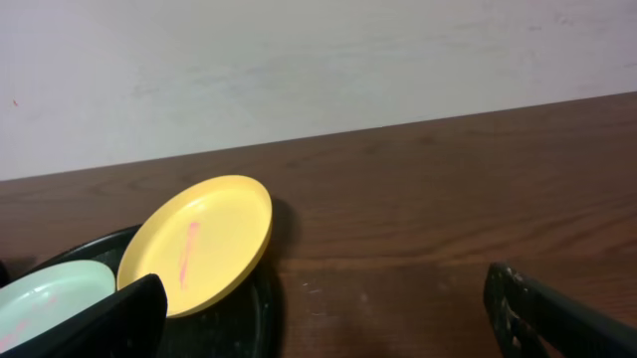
In the approach direction, what's the distance between the fingertips and the yellow plate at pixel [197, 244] (m)? Leave out the unit.
0.231
To center the gripper on the yellow plate, go left or right?
left
